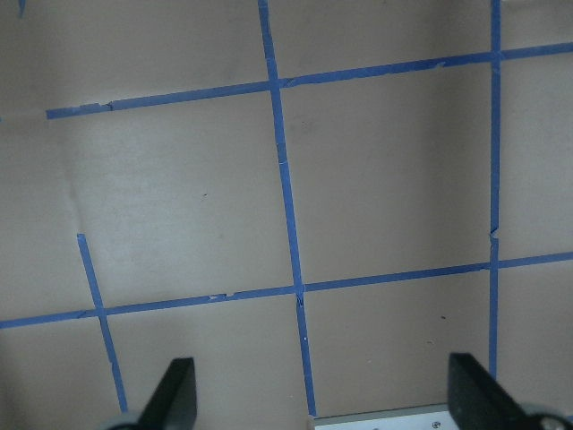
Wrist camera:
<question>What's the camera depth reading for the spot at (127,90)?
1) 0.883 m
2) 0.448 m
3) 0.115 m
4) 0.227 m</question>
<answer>2)</answer>
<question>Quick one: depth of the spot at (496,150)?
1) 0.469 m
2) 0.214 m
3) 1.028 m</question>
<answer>1)</answer>
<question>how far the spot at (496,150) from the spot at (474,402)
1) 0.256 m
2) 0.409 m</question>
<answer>2)</answer>
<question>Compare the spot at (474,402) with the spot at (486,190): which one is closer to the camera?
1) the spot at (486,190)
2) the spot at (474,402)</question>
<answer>2)</answer>
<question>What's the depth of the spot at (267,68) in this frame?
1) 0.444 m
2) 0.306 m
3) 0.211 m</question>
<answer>1)</answer>
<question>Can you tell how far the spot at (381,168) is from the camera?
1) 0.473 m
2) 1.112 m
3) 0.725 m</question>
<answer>1)</answer>
